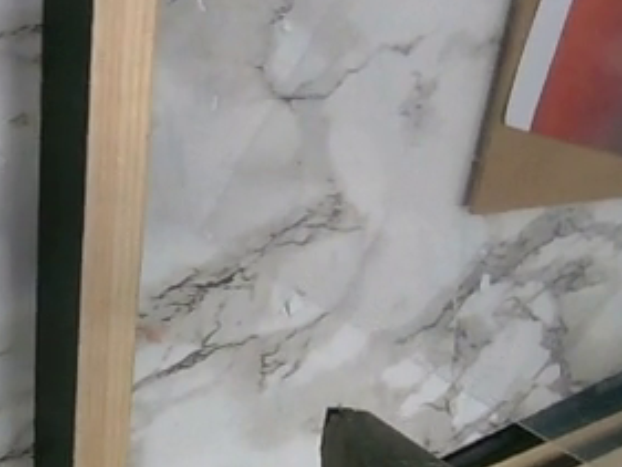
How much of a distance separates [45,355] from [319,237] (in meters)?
0.09

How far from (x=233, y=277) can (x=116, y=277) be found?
5.7cm

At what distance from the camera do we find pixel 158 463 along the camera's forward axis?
0.780 ft

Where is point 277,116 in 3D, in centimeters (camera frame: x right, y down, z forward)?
(-0.9, -3.0, 23.0)

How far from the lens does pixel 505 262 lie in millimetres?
329

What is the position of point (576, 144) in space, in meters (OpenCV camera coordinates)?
(0.090, -0.030, 0.324)

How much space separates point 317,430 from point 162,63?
0.451ft

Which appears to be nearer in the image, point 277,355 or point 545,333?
point 277,355

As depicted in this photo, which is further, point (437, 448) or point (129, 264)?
point (437, 448)

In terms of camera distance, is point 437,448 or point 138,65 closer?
point 138,65

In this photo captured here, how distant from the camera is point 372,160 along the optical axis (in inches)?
10.28

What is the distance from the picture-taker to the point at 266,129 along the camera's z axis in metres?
0.23

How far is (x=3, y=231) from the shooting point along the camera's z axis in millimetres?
183

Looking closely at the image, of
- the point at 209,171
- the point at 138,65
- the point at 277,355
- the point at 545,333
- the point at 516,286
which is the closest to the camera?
the point at 138,65

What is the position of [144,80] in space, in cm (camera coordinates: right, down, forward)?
(-3.3, -3.0, 17.4)

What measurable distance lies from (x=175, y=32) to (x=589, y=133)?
181 millimetres

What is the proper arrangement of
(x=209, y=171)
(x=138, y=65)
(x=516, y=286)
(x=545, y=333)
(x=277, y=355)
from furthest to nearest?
1. (x=545, y=333)
2. (x=516, y=286)
3. (x=277, y=355)
4. (x=209, y=171)
5. (x=138, y=65)

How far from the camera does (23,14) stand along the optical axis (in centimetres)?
17.3

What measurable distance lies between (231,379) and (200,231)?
0.164 ft

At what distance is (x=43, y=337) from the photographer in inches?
7.61

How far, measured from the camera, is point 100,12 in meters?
0.16

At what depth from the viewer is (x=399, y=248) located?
283mm
